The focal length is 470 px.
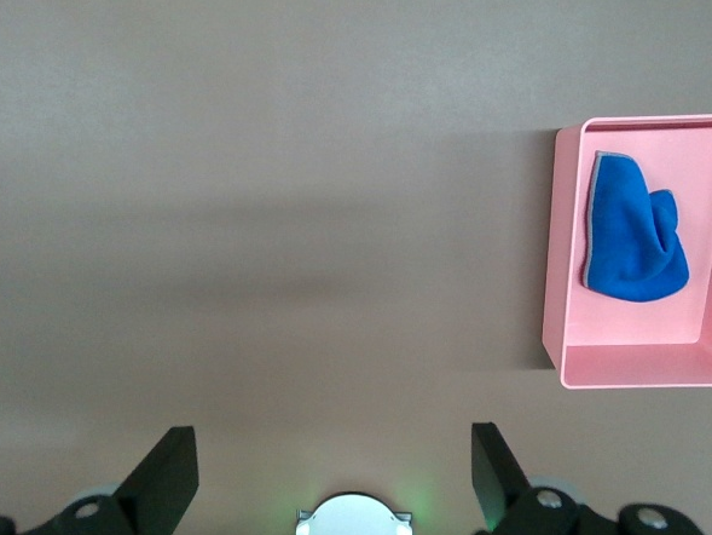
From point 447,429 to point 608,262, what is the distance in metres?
0.336

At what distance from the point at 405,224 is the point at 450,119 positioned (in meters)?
0.146

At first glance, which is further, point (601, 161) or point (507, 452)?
point (601, 161)

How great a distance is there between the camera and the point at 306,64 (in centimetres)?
57.9

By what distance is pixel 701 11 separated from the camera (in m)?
0.534

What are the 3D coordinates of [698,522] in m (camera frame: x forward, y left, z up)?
(0.731, -0.544, -0.405)

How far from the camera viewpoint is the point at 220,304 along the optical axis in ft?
2.222

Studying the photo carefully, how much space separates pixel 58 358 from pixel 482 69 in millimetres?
737

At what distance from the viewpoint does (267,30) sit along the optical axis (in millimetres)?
571

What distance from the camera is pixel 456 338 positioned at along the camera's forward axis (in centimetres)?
67.0

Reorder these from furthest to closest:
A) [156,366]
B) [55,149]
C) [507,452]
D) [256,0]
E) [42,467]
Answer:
[42,467] > [156,366] > [55,149] > [256,0] > [507,452]

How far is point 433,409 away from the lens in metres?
0.705

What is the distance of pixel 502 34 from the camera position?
55.5 cm

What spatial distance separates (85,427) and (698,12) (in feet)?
3.372

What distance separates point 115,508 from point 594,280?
0.630m

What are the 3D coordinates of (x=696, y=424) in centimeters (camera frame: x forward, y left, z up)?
(68.4, -51.0, -23.4)

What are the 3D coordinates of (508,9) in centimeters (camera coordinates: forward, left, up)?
(54.7, -18.2, 30.9)

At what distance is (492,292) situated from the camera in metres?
0.647

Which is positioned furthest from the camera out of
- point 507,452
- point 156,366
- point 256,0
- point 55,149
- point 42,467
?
point 42,467

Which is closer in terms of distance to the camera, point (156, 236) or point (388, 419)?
point (156, 236)

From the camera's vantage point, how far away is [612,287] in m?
0.606

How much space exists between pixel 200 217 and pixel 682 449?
791 mm

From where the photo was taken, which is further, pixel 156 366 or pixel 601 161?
pixel 156 366
